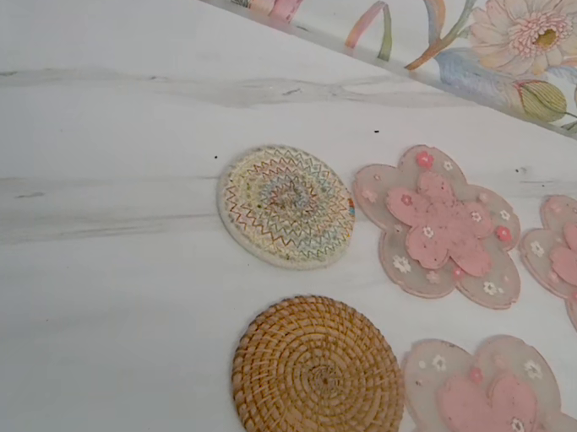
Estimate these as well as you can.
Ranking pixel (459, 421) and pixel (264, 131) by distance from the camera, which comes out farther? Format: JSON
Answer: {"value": "pixel (264, 131)"}
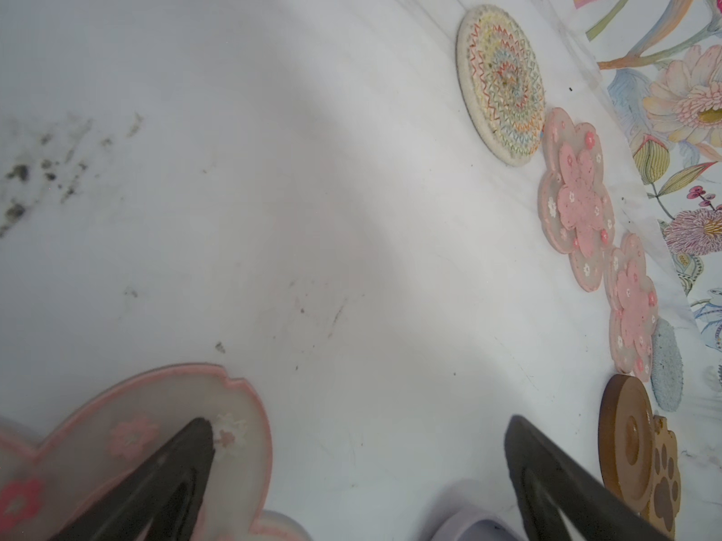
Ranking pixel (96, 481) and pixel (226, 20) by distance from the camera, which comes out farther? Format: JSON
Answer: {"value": "pixel (226, 20)"}
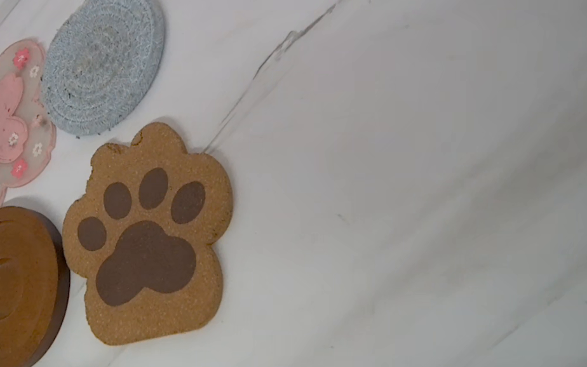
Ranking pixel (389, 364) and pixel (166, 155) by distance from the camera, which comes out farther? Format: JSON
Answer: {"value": "pixel (166, 155)"}
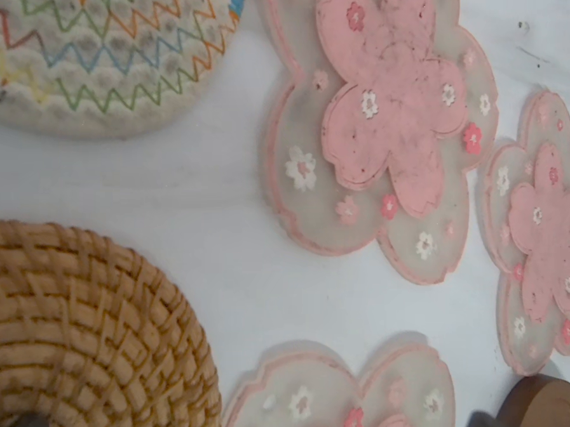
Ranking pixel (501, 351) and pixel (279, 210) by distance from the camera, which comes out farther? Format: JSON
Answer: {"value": "pixel (501, 351)"}
